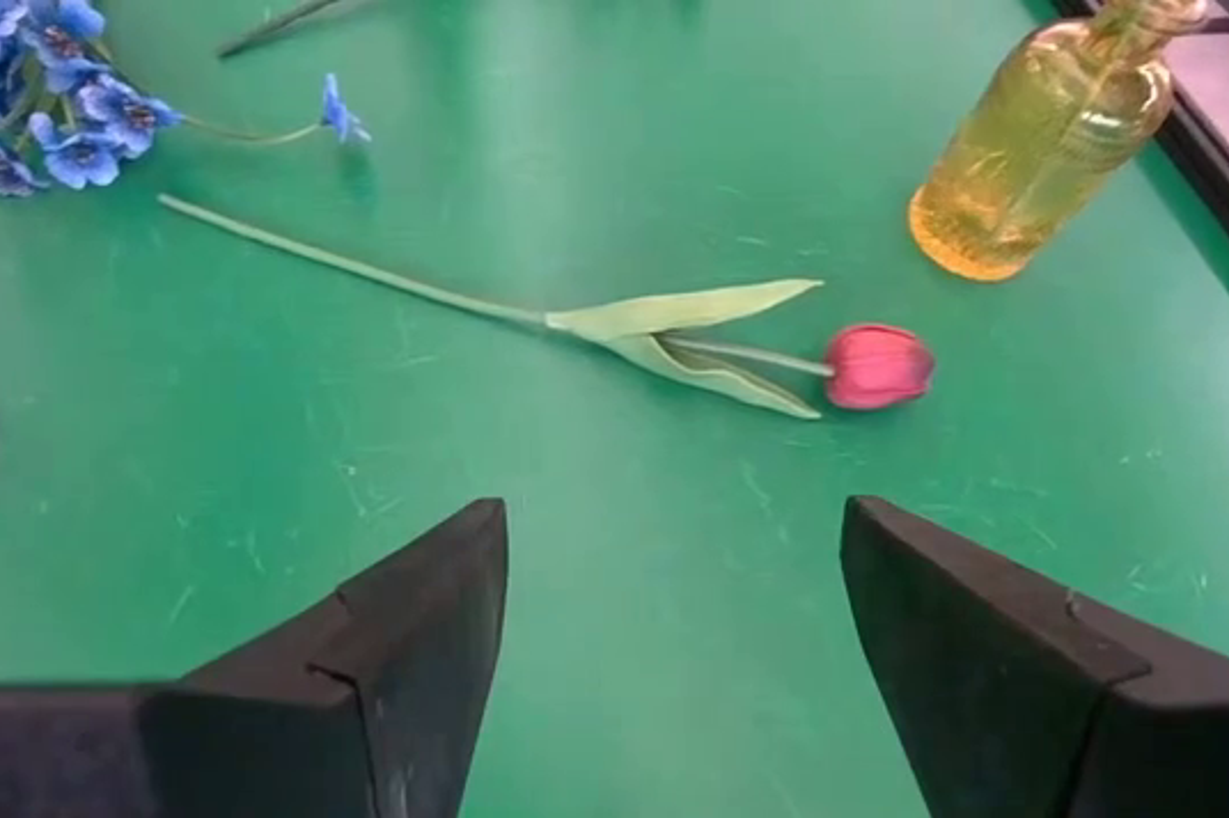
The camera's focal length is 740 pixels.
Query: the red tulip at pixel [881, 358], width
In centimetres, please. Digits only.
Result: 4.2
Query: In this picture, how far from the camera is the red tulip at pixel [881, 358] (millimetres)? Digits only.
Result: 294
